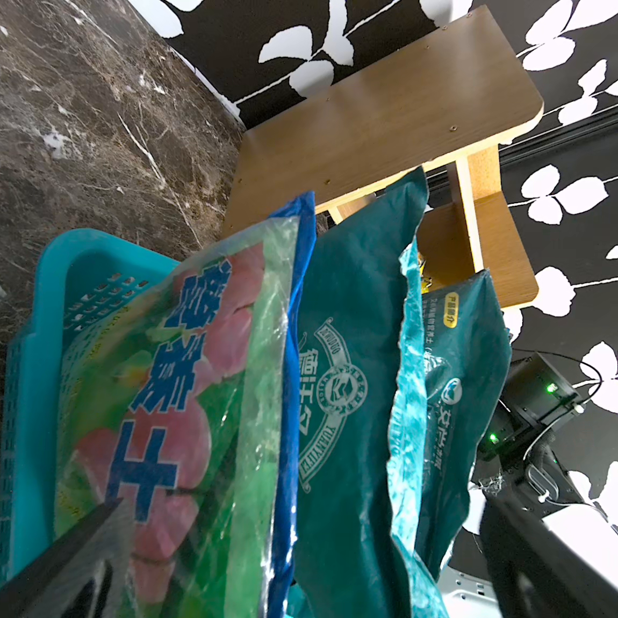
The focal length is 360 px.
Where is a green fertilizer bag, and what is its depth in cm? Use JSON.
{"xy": [466, 334], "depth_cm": 24.2}
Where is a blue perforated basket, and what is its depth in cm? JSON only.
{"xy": [94, 270], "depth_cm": 21.5}
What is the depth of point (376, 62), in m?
0.55
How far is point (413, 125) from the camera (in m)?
0.42
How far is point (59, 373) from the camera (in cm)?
16.8
